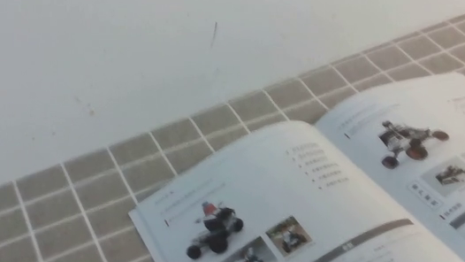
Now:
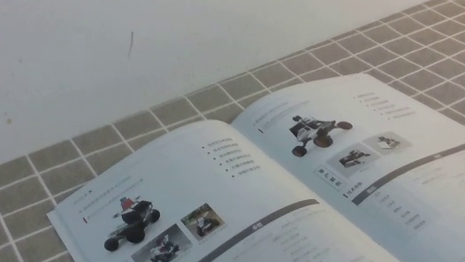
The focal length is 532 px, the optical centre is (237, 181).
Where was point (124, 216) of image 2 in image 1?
[206, 222]
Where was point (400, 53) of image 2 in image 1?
out of view
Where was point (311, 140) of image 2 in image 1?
[403, 151]
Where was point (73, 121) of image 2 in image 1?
[154, 115]
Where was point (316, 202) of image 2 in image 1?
[411, 223]
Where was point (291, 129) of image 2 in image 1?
[380, 136]
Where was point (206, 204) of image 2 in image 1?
[292, 217]
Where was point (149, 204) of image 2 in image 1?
[232, 211]
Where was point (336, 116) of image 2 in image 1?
[430, 123]
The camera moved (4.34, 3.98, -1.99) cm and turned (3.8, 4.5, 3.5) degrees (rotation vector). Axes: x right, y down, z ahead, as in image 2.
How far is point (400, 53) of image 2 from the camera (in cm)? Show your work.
Same point in image 1: out of view, so can't triangulate
Depth ≈ 77.7 cm
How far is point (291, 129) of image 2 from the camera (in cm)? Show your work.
Same point in image 1: (380, 136)
Lens distortion: small
With the camera's turn undone = (380, 136) rotated by (-3.8, -4.5, -3.5) degrees = (334, 165)
Shift in x = 334 - 291 = 43 px
Pixels from centre = 334 - 237 = 97 px
Depth = (focal length × move right - pixels from centre × move ahead) / shift = (532 × 4.34 - 97 × (-1.99)) / 43 = (2308.88 - (-193.03)) / 43 = 2501.91 / 43 = 58.2 cm
